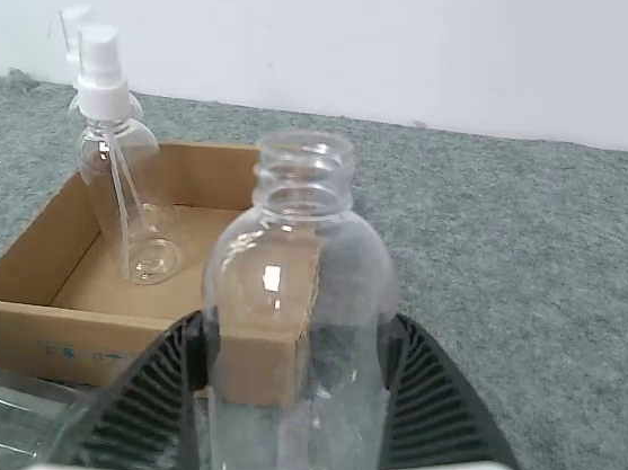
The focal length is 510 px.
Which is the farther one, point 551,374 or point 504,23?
point 504,23

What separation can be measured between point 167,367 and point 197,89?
53.3cm

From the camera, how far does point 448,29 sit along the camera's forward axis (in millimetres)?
493

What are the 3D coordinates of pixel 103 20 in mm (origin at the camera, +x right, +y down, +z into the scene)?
(-233, -237, 563)

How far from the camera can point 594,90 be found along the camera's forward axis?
1.641 ft

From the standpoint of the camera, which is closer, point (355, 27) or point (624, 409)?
point (624, 409)

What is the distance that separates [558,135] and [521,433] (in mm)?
355

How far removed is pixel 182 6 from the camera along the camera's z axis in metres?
0.54

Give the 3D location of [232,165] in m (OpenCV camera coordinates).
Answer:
(-0.065, -0.056, 0.406)

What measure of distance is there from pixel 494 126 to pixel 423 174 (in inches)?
4.57

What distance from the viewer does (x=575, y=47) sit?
1.568ft

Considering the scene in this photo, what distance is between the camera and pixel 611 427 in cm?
30.1

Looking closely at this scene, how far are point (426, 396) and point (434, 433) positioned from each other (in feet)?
0.03

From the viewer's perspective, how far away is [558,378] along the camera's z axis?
0.33 m

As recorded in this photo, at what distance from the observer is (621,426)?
0.992 feet

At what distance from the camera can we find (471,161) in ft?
1.69

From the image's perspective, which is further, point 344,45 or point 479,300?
point 344,45
